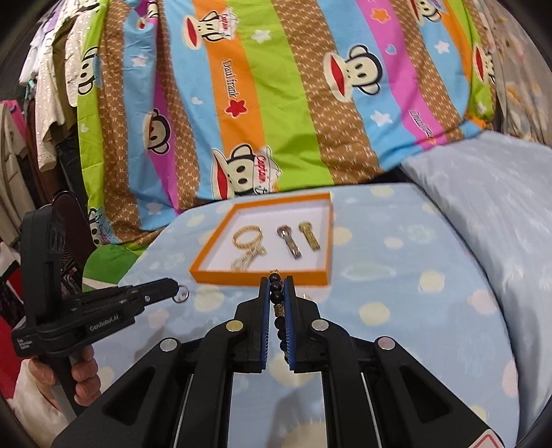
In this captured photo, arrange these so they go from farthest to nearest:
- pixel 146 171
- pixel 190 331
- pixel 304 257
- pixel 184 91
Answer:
pixel 146 171, pixel 184 91, pixel 304 257, pixel 190 331

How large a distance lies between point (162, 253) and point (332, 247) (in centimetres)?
36.4

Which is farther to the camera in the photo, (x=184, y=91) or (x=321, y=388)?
(x=184, y=91)

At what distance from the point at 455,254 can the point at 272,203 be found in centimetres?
35.4

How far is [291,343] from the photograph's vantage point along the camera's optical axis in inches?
2.69

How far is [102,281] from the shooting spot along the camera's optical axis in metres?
0.50

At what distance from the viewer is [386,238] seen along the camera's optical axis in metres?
0.30

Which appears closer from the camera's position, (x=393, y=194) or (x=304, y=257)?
(x=304, y=257)

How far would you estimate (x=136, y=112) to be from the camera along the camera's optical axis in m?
0.53

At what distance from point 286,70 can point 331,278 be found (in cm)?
62.0

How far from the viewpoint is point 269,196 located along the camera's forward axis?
1.721 ft

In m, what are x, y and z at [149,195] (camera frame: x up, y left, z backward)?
(0.130, 0.451, -0.650)

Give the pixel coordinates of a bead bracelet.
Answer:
(276, 303)

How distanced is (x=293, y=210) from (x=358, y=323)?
0.904 feet

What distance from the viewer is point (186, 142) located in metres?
0.66

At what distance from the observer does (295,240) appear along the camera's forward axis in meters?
0.35

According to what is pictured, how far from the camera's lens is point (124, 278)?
39.2cm

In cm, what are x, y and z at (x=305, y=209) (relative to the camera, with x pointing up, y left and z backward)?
(4.6, -5.7, -42.5)
